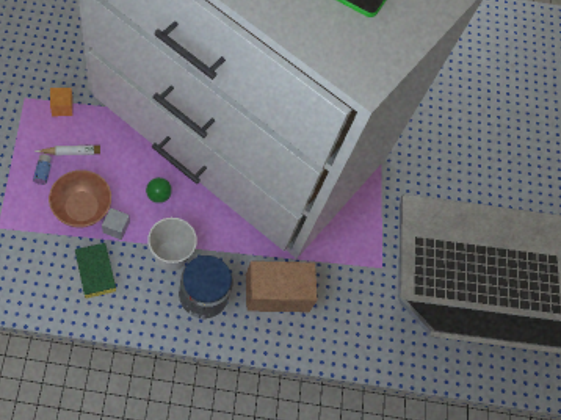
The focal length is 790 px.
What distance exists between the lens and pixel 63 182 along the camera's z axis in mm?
1401

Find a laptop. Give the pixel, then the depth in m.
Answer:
(492, 278), 1.475 m

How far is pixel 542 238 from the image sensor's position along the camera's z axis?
152.5 centimetres

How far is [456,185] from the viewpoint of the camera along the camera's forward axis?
1.557 meters

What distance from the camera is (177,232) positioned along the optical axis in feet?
4.541

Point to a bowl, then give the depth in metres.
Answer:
(80, 198), 1.418 metres

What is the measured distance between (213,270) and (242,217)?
0.163 m

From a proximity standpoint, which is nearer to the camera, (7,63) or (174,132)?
(174,132)

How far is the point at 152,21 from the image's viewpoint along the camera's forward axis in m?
1.140

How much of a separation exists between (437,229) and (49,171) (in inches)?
28.51

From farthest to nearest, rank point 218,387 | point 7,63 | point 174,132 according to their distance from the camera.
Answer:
1. point 218,387
2. point 7,63
3. point 174,132

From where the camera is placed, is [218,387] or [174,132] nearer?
[174,132]

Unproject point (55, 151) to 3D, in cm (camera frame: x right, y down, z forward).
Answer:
(-41.6, -10.9, 143.4)

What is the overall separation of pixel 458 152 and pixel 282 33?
0.681 m

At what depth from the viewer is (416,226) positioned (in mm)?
1494

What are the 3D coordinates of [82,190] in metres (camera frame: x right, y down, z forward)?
(-0.363, -0.036, 1.423)

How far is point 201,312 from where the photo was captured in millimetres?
1332

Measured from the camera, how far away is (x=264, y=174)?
1.260 metres

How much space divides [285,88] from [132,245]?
504 mm
